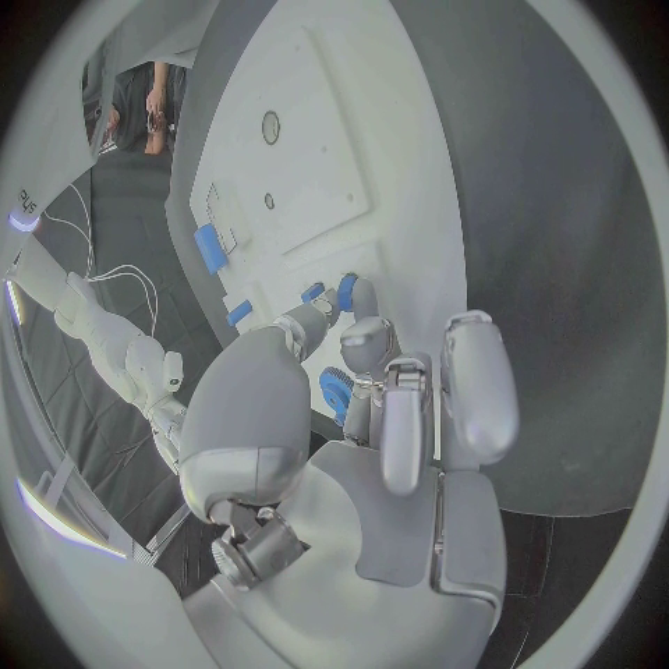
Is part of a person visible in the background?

Yes, a person's arm can be seen in the background.

What is the distance between the camera and the spot at (443, 311)? Use cm.

11.4

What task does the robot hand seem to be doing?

It seems to be handling small blue parts at a white work surface.

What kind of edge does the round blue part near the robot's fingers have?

It has a ridged, toothed edge.

